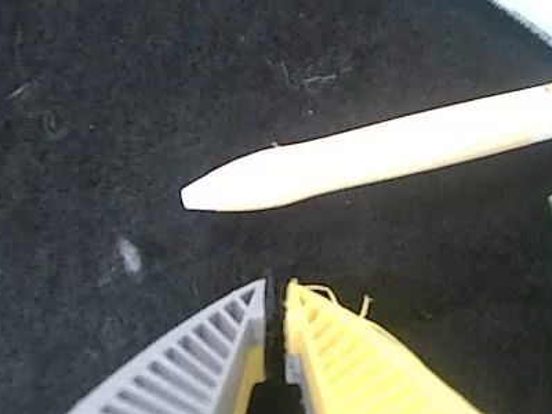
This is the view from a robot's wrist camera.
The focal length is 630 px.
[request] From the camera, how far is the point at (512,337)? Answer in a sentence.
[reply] From the lens, the point at (512,337) is about 0.159m away.
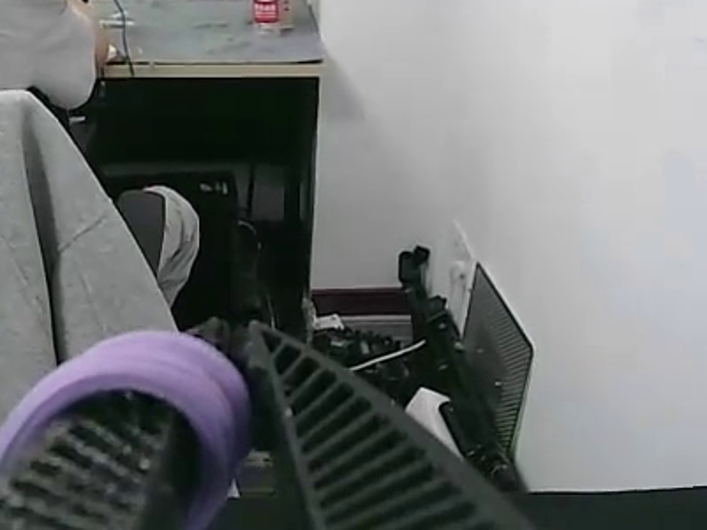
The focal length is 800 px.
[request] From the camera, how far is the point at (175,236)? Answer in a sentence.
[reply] From the lens, the point at (175,236) is about 1.105m away.
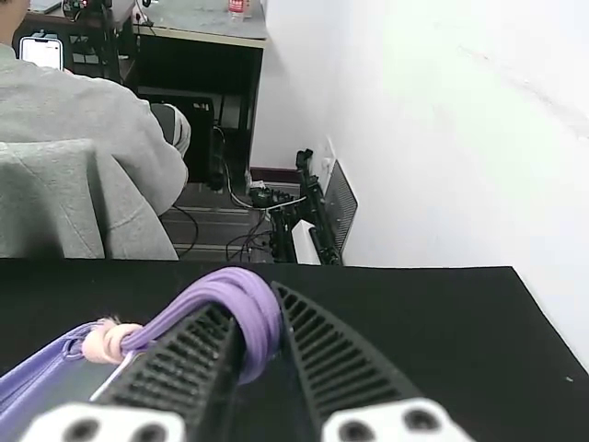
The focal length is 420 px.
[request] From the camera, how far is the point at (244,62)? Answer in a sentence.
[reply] From the lens, the point at (244,62) is about 1.760m away.
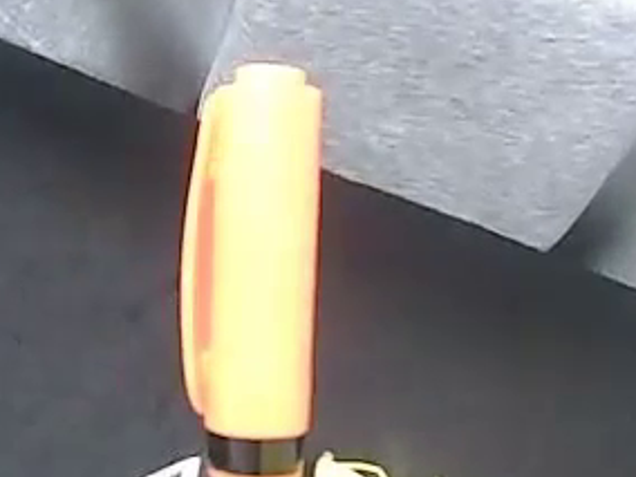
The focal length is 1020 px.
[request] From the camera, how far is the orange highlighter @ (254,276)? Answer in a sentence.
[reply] From the lens, the orange highlighter @ (254,276) is about 0.119m away.
